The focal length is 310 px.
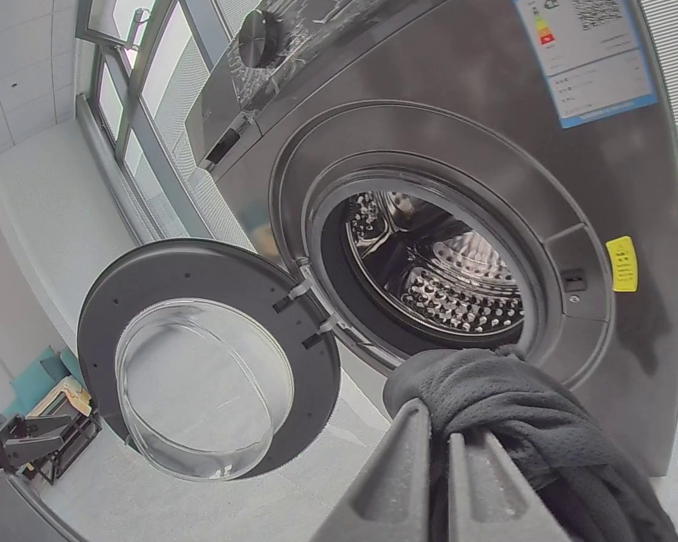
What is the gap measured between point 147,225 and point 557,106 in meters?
4.072

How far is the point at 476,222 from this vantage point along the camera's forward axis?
0.250 meters

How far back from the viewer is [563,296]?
0.782 feet

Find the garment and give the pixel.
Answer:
(562,460)

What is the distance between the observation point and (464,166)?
0.234 m

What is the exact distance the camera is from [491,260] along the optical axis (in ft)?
1.903

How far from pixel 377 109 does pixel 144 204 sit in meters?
3.839

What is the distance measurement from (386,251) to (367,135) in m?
0.432

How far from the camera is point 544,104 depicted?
0.514 ft

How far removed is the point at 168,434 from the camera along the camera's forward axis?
522 millimetres

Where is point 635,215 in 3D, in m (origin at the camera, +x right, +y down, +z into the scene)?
(0.205, -0.036, 0.152)

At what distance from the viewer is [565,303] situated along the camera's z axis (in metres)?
0.241

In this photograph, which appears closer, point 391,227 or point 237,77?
point 237,77

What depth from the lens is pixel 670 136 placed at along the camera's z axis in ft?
0.362

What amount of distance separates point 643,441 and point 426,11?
55.3 centimetres

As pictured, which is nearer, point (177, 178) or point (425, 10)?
point (425, 10)

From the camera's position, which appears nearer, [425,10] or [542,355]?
[425,10]

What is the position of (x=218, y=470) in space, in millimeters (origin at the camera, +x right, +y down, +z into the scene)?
(-209, 319, 471)
